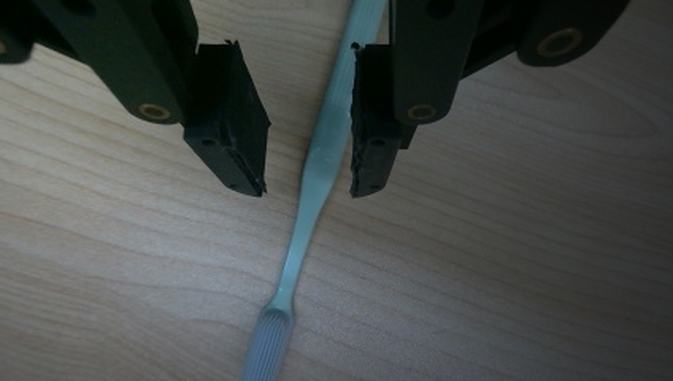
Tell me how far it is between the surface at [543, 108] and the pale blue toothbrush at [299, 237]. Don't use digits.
eleven centimetres
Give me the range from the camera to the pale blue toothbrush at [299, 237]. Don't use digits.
thirteen centimetres
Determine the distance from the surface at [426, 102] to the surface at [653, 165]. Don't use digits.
thirteen centimetres
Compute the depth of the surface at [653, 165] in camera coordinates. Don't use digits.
thirteen centimetres
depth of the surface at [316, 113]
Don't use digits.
fourteen centimetres
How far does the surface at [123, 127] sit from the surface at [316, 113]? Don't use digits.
eight centimetres
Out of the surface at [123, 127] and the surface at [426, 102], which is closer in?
the surface at [426, 102]
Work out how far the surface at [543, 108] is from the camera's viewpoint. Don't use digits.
fourteen centimetres
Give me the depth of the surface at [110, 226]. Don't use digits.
thirteen centimetres
